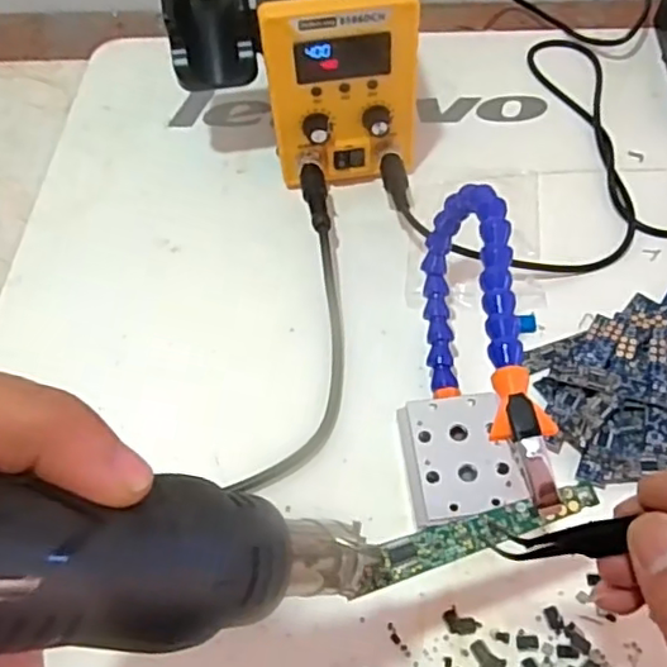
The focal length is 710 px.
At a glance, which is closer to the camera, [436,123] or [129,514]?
[129,514]

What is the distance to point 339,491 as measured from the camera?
1.254ft

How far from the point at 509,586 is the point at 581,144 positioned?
329 millimetres

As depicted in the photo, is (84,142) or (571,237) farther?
(84,142)

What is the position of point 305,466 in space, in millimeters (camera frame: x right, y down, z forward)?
(-15, 72, 391)

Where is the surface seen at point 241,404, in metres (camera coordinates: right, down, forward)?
(-0.054, 0.041, 0.418)

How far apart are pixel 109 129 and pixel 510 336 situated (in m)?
0.39

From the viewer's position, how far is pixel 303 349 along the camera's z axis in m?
0.43

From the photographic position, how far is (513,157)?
1.711 feet

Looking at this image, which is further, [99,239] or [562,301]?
[99,239]

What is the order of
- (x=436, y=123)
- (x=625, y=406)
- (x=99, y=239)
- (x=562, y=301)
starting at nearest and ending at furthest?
(x=625, y=406) < (x=562, y=301) < (x=99, y=239) < (x=436, y=123)

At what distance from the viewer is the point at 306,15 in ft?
1.34

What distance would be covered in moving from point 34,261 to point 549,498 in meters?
0.37

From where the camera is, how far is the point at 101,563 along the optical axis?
14.1cm

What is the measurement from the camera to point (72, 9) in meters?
0.70

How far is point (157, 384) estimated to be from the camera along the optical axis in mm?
426

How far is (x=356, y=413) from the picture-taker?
40.5cm

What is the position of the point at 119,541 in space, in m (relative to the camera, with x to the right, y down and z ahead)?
(-0.042, 0.041, 0.144)

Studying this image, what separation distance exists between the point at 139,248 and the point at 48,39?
1.061 feet

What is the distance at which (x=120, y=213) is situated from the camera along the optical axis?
0.51 metres

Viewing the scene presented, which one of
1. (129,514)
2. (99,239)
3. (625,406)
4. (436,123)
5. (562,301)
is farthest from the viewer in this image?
(436,123)

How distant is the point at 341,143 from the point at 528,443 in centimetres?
27.7
